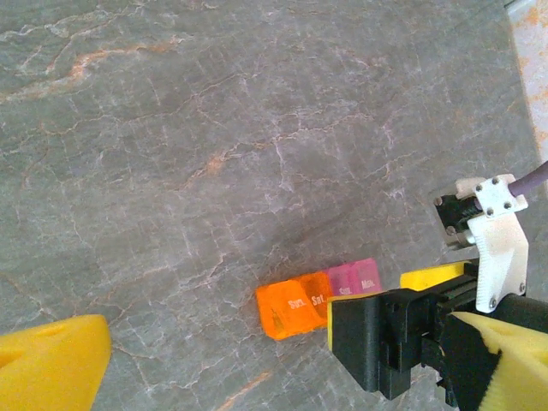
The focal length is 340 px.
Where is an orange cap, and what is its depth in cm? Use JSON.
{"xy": [292, 304], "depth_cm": 25.1}
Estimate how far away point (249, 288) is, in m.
0.263
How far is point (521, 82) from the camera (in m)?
0.566
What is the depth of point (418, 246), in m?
0.367
